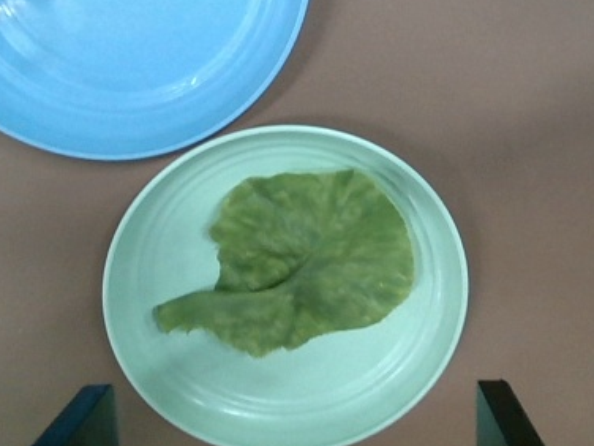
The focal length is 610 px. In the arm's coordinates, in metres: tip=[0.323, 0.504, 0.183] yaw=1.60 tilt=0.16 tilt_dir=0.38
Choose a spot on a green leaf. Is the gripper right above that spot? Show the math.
Green leaf: at (315, 245)
Spot straight below the gripper: (297, 195)
Error right in the picture ≈ 0.009 m
Error up in the picture ≈ -0.029 m
Picture right, in the arm's axes = (cos(yaw), sin(yaw)) = (cos(1.60), sin(1.60)) = (-0.029, 1.000)
Picture up, in the arm's axes = (-sin(yaw), cos(yaw)) = (-1.000, -0.029)
Move = error right · picture right + error up · picture up = 0.009 · (-0.029, 1.000) + (-0.029) · (-1.000, -0.029) = (0.029, 0.010) m
Target = tip + move = (0.323, 0.504) + (0.029, 0.010) = (0.352, 0.514) m
Distance to move = √(0.029² + 0.010²) = 0.031 m
Lined up (within 0.02 m)? 0.031 ≥ 0.02, so no
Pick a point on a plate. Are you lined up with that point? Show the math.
Plate: at (323, 396)
Spot straight below the gripper: (297, 195)
Error right in the picture ≈ 0.011 m
Error up in the picture ≈ -0.127 m
Picture right, in the arm's axes = (cos(yaw), sin(yaw)) = (cos(1.60), sin(1.60)) = (-0.029, 1.000)
Picture up, in the arm's axes = (-sin(yaw), cos(yaw)) = (-1.000, -0.029)
Move = error right · picture right + error up · picture up = 0.011 · (-0.029, 1.000) + (-0.127) · (-1.000, -0.029) = (0.127, 0.015) m
Target = tip + move = (0.323, 0.504) + (0.127, 0.015) = (0.450, 0.519) m
Distance to move = √(0.127² + 0.015²) = 0.128 m
Lined up (within 0.02 m)? 0.128 ≥ 0.02, so no
